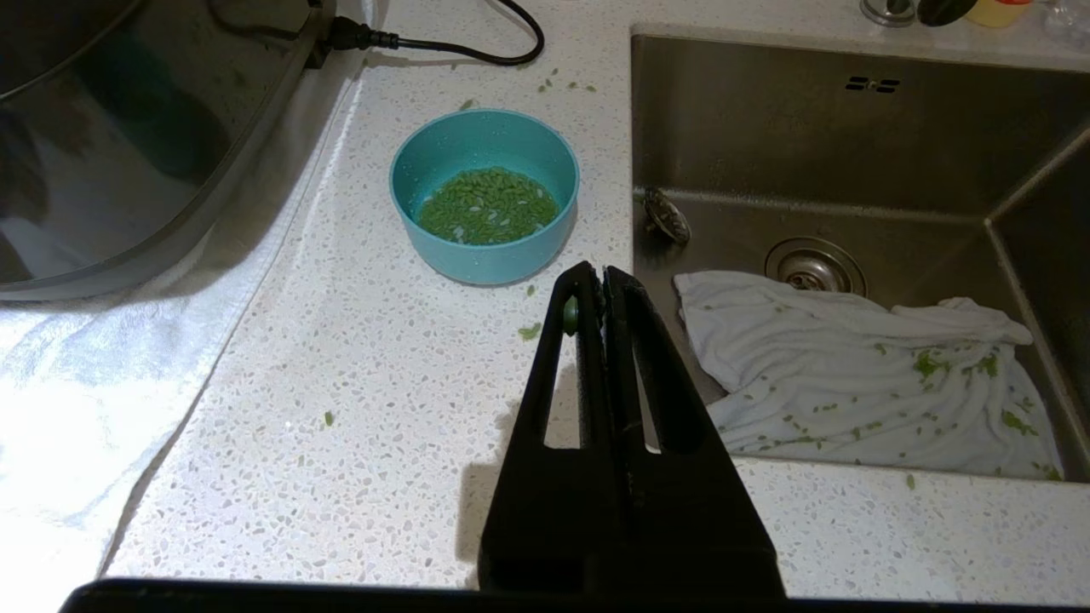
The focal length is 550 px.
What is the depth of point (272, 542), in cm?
25.0
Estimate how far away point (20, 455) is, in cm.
26.5
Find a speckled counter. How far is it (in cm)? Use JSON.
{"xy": [341, 365], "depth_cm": 29.5}
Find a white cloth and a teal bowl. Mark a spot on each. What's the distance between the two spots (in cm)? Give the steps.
White cloth: pixel (868, 365), depth: about 50.0 cm
Teal bowl: pixel (484, 145), depth: about 34.5 cm
Offset across the image: about 36.9 cm
Depth offset = 50.0 - 34.5 = 15.5 cm
Straight-line distance = sqrt(offset across the image^2 + depth offset^2) = sqrt(36.9^2 + 15.5^2) = 40.0 cm
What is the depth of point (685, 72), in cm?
49.8
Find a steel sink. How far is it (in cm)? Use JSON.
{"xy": [851, 128], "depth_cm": 52.9}
